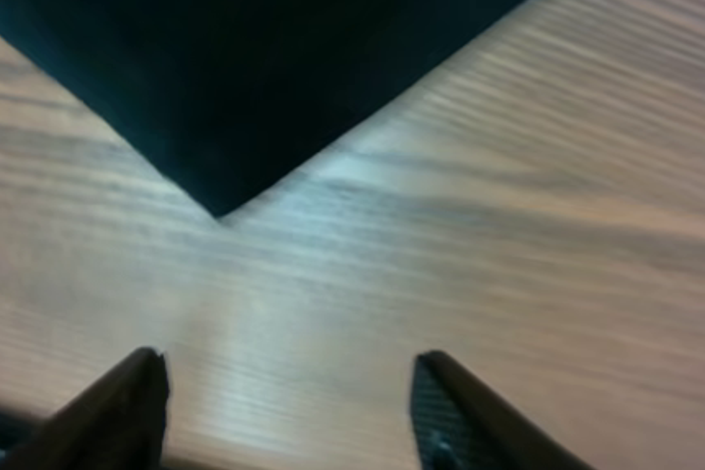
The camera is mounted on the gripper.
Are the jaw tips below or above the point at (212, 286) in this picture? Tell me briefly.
The jaw tips appear below the point at (212, 286) in the picture.
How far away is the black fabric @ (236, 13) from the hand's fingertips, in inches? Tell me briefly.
Straight-line range from the fingertips to the black fabric @ (236, 13): 3.4 in.
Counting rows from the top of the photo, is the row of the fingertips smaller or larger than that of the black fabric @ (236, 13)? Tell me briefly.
The row number is larger for the fingertips.
